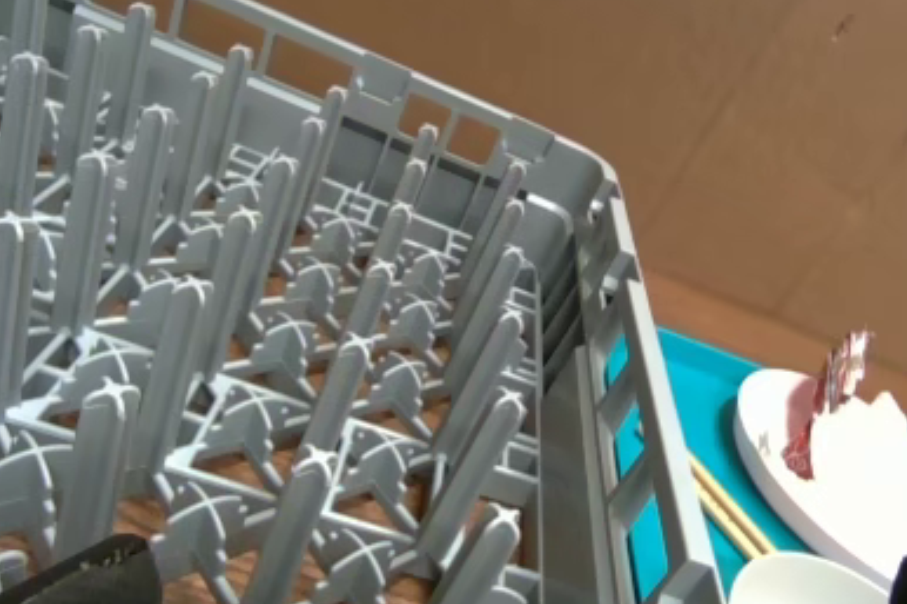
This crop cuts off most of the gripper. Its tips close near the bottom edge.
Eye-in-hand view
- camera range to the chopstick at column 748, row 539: 384 mm
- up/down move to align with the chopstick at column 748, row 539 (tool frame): down: 202 mm
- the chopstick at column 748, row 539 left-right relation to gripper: right
